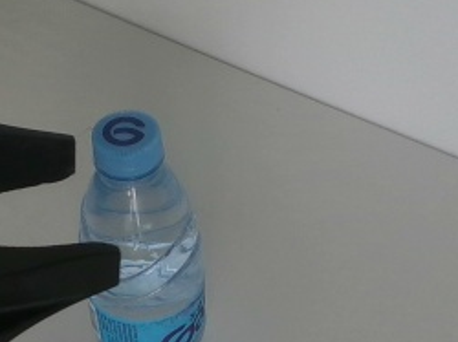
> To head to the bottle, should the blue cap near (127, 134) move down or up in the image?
down
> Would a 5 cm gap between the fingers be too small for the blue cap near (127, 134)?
no
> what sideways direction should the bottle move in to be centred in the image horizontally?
right
